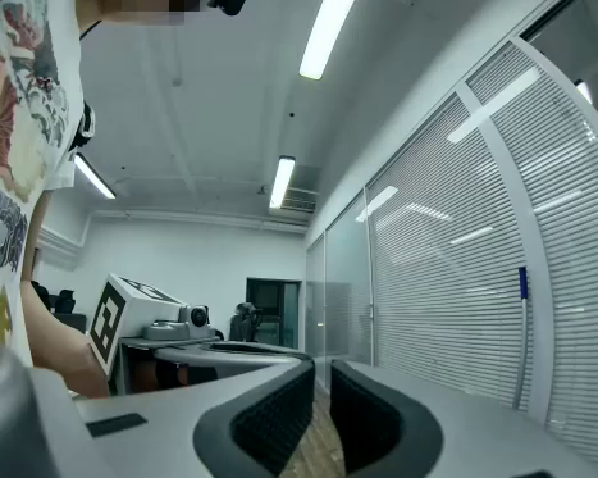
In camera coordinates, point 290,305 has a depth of 14.9 feet.
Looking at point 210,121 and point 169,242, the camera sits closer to point 210,121.
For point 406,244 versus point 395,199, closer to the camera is point 406,244.
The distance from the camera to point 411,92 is 4.5 feet.
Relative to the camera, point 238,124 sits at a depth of 9.3 feet.
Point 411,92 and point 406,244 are 4.6 feet apart.
